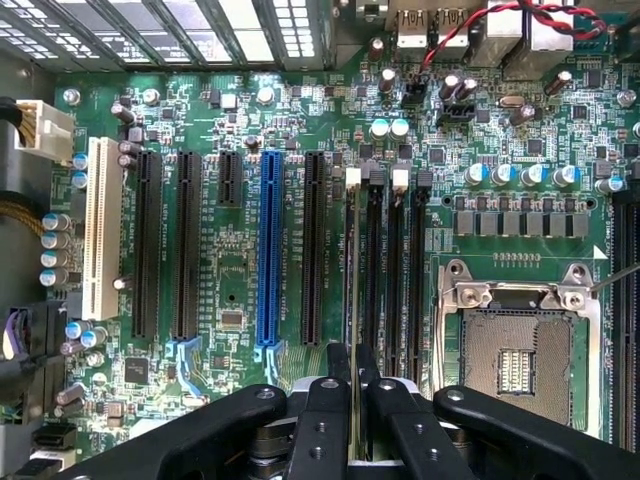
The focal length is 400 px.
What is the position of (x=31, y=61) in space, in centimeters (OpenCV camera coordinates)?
(-14.1, -8.9, 19.0)

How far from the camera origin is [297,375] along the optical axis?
19.1 centimetres

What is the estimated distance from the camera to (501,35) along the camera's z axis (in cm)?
16.1

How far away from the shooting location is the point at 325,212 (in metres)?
0.190

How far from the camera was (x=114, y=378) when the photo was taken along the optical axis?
0.196m

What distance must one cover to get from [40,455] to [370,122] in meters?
0.228

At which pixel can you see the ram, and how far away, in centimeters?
[354,288], 18.6 centimeters

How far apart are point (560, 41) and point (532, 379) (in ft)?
0.484

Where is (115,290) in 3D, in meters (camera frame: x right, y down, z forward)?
(-0.100, 0.022, 0.191)

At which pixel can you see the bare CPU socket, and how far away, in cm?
(520, 340), 18.3 cm

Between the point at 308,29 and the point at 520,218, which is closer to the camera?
the point at 308,29

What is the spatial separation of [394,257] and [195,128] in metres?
0.117

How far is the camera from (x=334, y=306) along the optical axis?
19.0cm

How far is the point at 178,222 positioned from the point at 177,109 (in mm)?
58

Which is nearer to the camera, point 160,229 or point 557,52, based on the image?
point 557,52

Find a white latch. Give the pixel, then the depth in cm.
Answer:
(353, 178), 17.3 cm

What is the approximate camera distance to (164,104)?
0.198 m

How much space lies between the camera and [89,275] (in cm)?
18.2

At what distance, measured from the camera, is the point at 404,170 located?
17.1cm

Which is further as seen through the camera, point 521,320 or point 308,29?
point 521,320
